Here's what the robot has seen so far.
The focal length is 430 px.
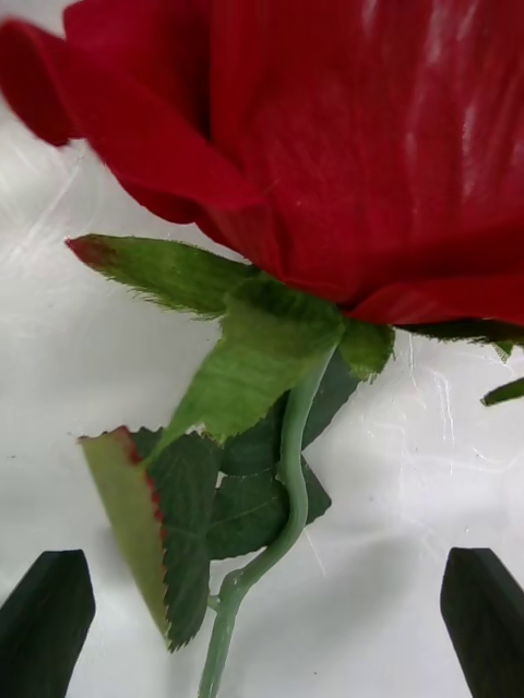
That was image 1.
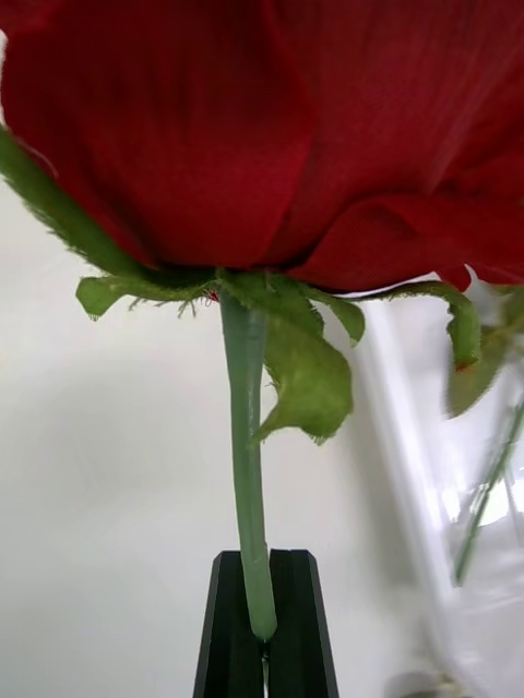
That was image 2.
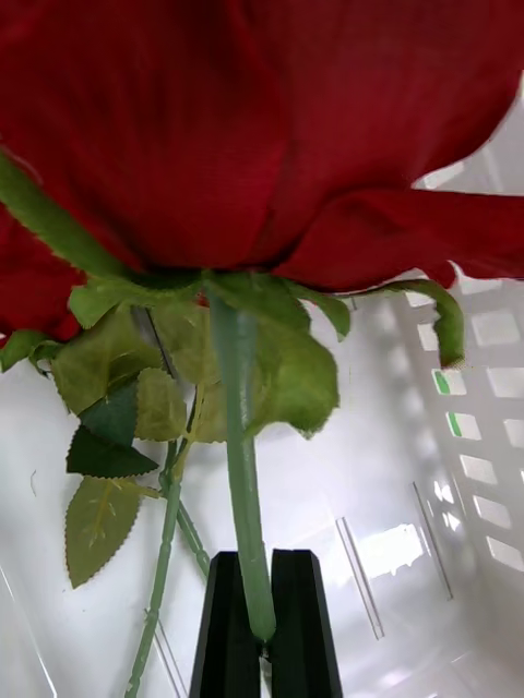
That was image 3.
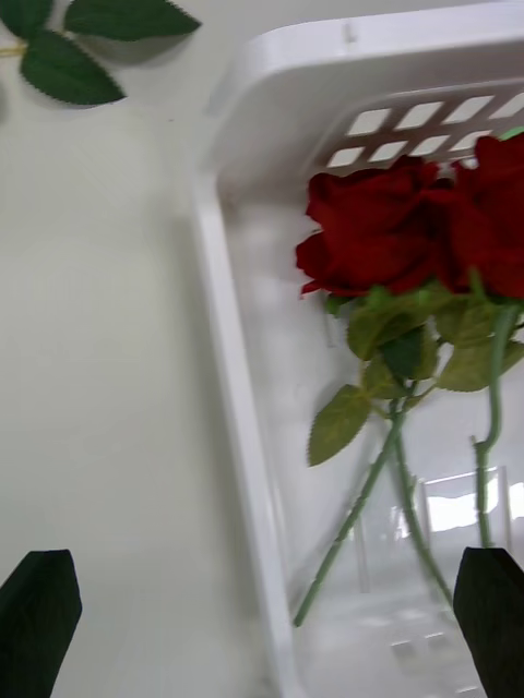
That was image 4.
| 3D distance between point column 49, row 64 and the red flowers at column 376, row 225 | 8.2 inches |
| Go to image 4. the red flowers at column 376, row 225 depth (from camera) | 8.2 inches |
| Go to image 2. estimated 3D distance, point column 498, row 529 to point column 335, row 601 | 4.6 inches |
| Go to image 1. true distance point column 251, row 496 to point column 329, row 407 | 1.1 inches |
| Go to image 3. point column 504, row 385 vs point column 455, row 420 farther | point column 455, row 420 |
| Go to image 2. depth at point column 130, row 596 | 11.1 inches |
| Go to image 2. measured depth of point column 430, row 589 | 9.8 inches |
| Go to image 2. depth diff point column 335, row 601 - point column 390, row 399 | 2.0 inches |
